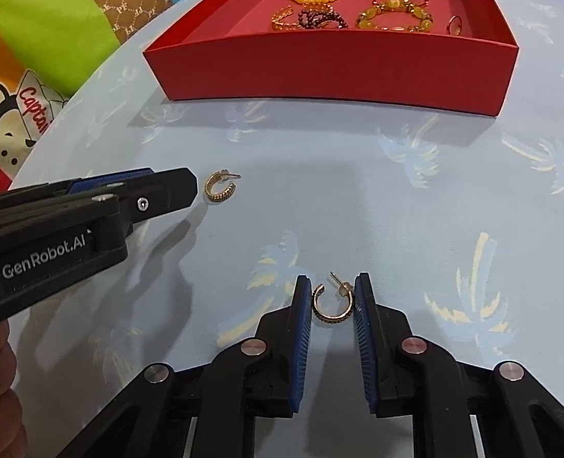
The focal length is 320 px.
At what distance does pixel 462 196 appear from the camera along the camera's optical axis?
0.439 ft

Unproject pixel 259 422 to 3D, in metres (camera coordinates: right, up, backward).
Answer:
(-0.012, -0.077, -0.111)

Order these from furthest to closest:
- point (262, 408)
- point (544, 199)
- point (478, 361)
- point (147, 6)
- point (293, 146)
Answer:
point (147, 6) > point (293, 146) > point (544, 199) > point (478, 361) > point (262, 408)

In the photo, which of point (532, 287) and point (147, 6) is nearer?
point (532, 287)

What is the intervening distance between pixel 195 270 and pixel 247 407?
0.095m

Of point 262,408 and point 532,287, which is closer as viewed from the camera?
point 262,408

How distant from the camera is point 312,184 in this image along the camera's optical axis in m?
0.159

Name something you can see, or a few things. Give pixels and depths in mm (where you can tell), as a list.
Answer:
- gold hoop earring (222,186)
- light blue palm-print cloth (487,197): 130 mm
- small ring (456,25)
- red tray (332,73): 166 mm

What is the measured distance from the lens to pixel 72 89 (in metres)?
0.343

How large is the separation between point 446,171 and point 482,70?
0.060 meters

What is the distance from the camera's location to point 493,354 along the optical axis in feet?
0.321

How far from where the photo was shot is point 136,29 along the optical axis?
389 millimetres

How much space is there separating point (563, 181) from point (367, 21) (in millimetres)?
197

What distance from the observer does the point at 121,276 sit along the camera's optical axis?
0.161 m

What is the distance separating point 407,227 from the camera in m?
0.134

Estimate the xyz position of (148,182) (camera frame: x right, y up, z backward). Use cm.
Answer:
(-5.6, 1.8, -12.5)

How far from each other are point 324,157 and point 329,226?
4.2cm

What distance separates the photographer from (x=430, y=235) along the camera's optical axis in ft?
0.425
